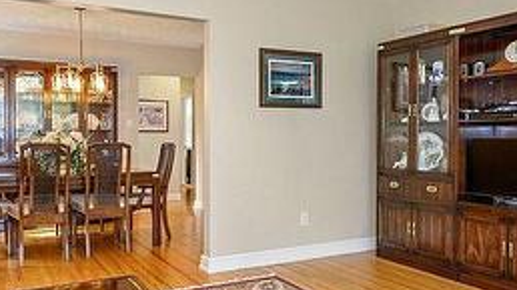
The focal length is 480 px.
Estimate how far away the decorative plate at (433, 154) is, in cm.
407.4
